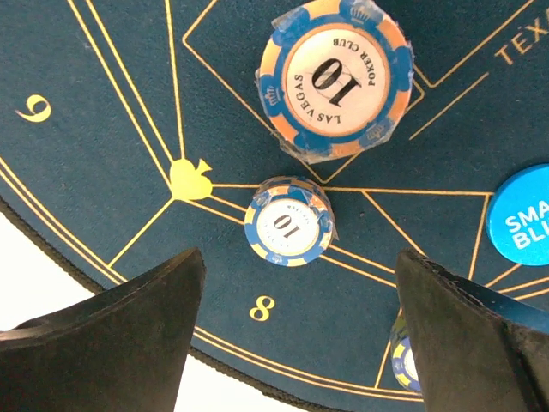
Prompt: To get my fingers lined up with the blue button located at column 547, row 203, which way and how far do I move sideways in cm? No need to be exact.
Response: The TCP must translate sideways to align with the blue button located at column 547, row 203, by 11 cm to the right.

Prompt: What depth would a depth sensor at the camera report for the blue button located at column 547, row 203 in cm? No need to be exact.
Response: The blue button located at column 547, row 203 is at a depth of 17 cm.

